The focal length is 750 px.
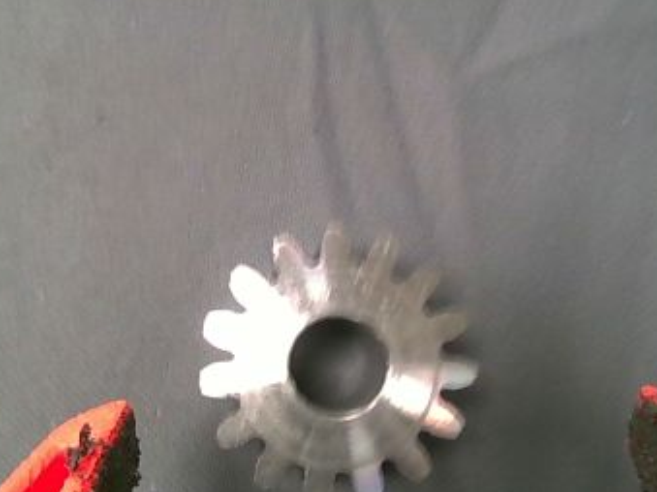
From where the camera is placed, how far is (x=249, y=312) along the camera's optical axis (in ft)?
0.403

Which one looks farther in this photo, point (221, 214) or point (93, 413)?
point (221, 214)

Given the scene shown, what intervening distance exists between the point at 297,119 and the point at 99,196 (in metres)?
0.040

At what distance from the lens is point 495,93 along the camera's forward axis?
0.150 meters

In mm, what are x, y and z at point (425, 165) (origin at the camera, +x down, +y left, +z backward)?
(-16, -19, -145)

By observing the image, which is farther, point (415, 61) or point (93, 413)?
point (415, 61)

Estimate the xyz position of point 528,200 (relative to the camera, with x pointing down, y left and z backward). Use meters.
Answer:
(-0.009, -0.040, -0.148)

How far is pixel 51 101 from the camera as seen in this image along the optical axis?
0.459 feet

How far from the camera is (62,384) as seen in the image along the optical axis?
0.131 metres

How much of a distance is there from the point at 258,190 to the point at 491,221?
0.046 meters

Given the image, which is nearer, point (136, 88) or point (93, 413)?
point (93, 413)

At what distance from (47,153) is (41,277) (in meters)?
0.023

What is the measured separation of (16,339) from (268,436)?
4.9 cm

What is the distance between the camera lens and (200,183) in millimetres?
140

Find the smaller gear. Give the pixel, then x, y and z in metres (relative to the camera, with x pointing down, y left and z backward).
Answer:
(336,365), at (0.021, -0.001, -0.132)

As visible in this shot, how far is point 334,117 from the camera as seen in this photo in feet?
0.475

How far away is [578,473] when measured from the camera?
0.142m

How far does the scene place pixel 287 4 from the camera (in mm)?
147
